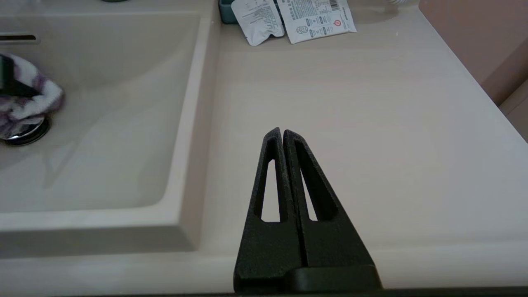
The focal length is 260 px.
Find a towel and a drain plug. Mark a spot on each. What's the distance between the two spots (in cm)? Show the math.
Towel: at (22, 110), depth ≈ 36.8 cm
Drain plug: at (30, 132), depth ≈ 39.5 cm
Offset across the image ≈ 3.2 cm
Depth offset = 39.5 − 36.8 = 2.7 cm
Straight-line distance = √(offset across the image² + depth offset²) = √(3.2² + 2.7²) = 4.2 cm
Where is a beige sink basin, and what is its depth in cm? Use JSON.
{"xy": [101, 185], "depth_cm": 33.9}
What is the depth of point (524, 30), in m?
0.598
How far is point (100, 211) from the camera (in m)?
0.216
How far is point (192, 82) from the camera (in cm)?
30.9
